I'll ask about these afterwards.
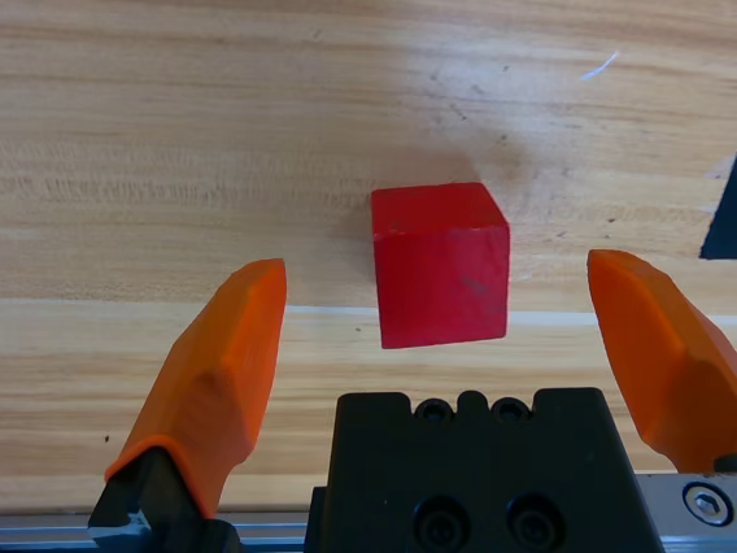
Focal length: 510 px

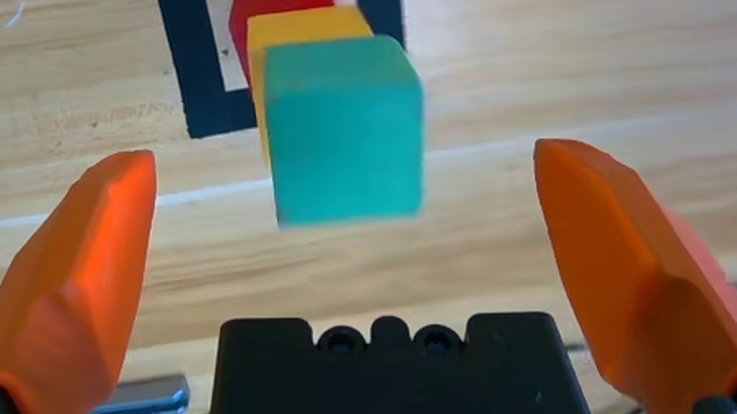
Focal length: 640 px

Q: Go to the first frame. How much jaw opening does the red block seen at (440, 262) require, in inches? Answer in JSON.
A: {"result_in": 1.6}
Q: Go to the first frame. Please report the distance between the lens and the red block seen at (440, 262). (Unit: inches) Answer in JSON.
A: {"result_in": 5.9}
